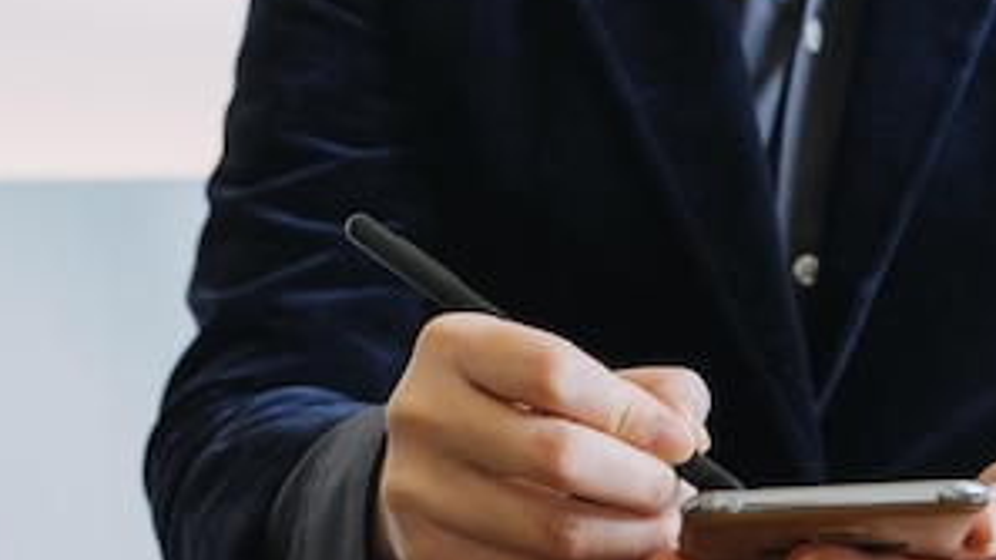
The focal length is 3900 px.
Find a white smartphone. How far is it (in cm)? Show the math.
Position in the image: (830, 521)
Opposite edges: (685, 531), (987, 504)
Size in pixels = sqrt((987 - 685)**2 + (531 - 504)**2) = 303 px
Real size ~ 9.8 cm
Depth = focal length * real size / size in pixels = 3900 * 9.8 / 303 = 126.1 cm
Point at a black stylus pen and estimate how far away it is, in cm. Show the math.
Position in the image: (477, 303)
Opposite edges: (350, 219), (739, 487)
Size in pixels = sqrt((739 - 350)**2 + (487 - 219)**2) = 472 px
Real size ~ 16.7 cm
Depth = focal length * real size / size in pixels = 3900 * 16.7 / 472 = 138.0 cm
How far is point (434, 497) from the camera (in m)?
1.36
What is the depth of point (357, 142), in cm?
174.6
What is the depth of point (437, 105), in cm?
177.9
